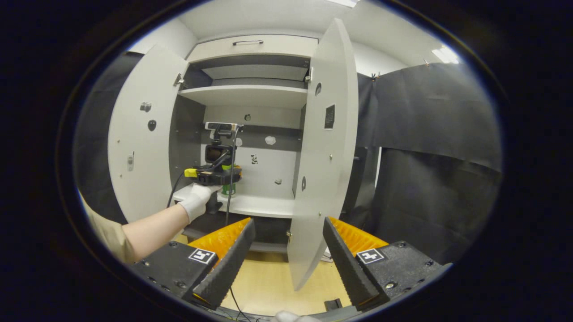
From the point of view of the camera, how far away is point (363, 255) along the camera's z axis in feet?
0.21

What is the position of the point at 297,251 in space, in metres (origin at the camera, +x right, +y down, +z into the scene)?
(0.027, 0.272, 0.330)

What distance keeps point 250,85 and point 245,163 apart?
1.371 feet

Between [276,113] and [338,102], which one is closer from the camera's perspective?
[338,102]

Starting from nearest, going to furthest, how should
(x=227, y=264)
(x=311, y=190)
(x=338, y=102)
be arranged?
(x=227, y=264) < (x=338, y=102) < (x=311, y=190)

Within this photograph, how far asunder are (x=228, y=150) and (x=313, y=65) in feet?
1.26

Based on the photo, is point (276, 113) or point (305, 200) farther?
point (276, 113)

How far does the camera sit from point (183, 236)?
492mm

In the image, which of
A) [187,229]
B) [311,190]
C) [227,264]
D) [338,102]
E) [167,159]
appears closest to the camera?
[227,264]

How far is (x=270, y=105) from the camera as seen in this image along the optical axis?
23.93 inches

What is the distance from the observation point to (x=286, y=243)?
53.0 cm

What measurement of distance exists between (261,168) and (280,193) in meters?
0.17

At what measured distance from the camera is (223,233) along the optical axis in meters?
0.10

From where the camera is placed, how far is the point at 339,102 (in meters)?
0.17

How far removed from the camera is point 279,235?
57.9 cm

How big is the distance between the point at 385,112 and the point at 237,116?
3.255 feet

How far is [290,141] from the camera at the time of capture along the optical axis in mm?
680

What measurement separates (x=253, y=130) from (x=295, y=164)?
0.28 meters

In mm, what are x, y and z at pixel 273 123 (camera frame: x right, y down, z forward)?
(-64, -220, 656)

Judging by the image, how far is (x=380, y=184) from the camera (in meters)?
0.87

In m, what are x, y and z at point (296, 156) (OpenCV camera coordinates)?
(0.045, -0.044, 0.682)

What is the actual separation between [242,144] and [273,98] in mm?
293

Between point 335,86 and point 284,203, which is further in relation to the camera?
point 284,203
